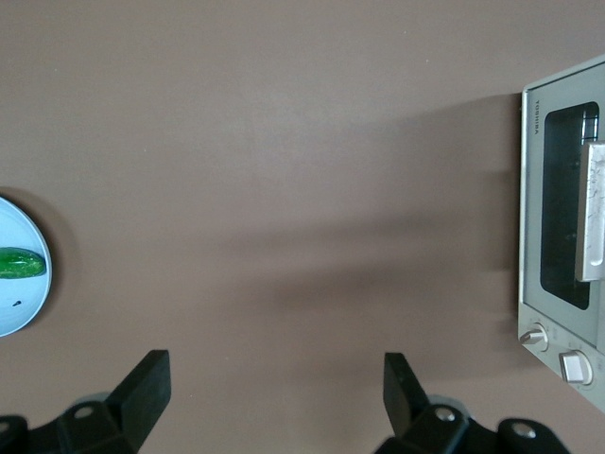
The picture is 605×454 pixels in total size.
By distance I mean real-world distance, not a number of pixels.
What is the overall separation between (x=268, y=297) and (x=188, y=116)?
0.951ft

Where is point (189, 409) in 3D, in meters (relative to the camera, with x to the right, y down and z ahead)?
(-0.190, 0.294, 0.585)

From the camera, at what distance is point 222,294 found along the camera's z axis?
55.7 centimetres

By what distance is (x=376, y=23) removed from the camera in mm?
498

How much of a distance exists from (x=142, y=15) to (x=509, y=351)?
0.734m

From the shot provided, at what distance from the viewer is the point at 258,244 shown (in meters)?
0.545

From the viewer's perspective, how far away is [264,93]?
0.513 m

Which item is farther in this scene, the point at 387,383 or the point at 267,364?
the point at 267,364

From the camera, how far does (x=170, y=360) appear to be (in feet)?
1.881

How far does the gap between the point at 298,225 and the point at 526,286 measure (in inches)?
13.22

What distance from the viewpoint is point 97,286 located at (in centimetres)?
55.7

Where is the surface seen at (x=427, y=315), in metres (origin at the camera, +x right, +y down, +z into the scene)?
(0.186, 0.135, 0.558)

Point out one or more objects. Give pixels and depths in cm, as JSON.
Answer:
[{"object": "door", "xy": [560, 222], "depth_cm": 43.0}]

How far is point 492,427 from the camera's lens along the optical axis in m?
0.586

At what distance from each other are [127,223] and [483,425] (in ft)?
2.118

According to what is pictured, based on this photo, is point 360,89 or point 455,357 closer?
point 360,89

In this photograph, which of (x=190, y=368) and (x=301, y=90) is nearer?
(x=301, y=90)

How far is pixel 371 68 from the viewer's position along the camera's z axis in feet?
1.661
